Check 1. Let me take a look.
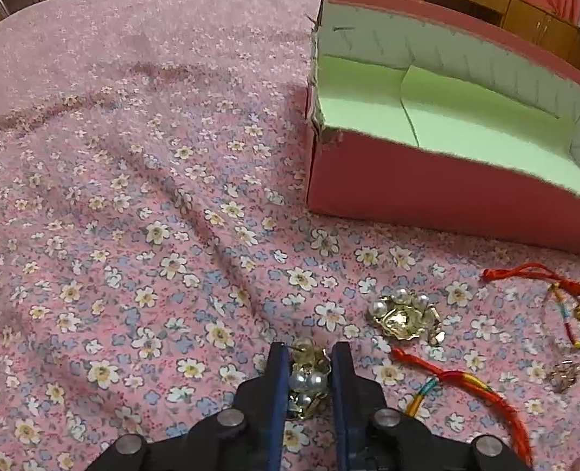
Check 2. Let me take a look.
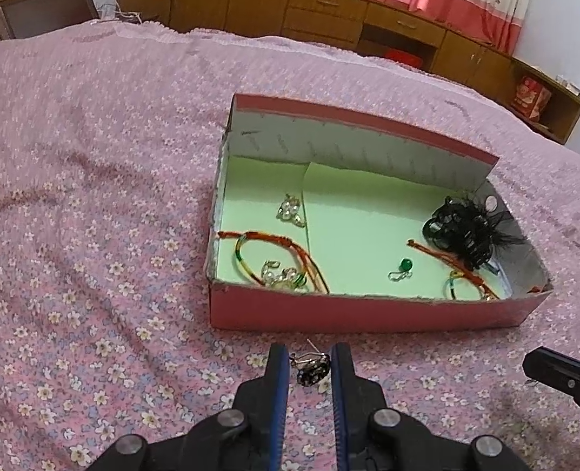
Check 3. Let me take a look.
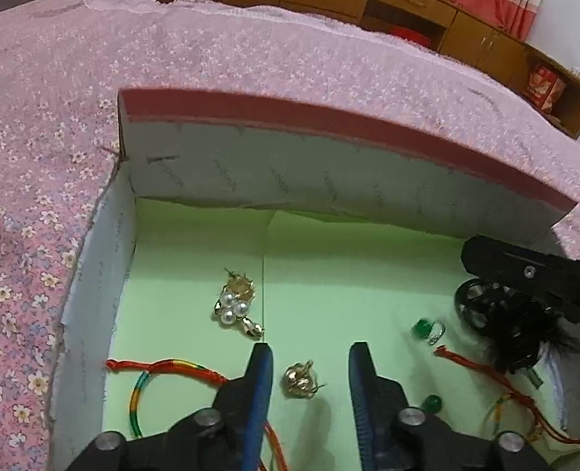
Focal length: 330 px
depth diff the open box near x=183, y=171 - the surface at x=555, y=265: 53 millimetres
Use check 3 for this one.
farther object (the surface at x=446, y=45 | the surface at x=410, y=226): The surface at x=446, y=45
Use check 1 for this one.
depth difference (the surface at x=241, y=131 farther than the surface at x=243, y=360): 87 millimetres
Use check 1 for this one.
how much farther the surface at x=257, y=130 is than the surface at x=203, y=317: 80 millimetres
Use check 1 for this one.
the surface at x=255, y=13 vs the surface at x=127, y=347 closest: The surface at x=127, y=347
